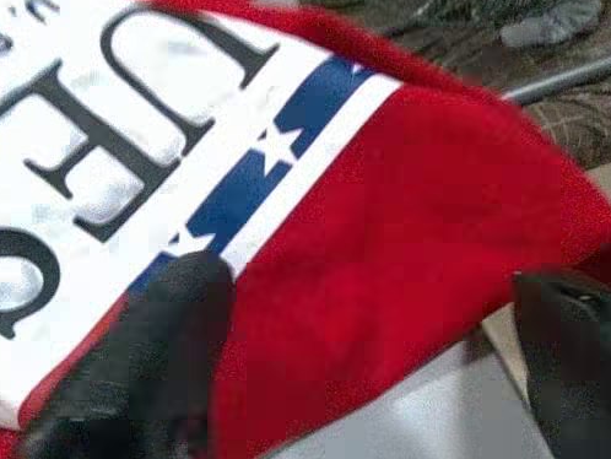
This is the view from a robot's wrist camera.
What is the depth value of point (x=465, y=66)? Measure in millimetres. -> 656
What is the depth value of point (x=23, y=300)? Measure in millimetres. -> 105
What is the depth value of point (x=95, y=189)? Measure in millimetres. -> 112
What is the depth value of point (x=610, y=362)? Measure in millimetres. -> 65
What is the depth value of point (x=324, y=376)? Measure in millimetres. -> 112
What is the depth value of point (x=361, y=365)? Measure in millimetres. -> 115
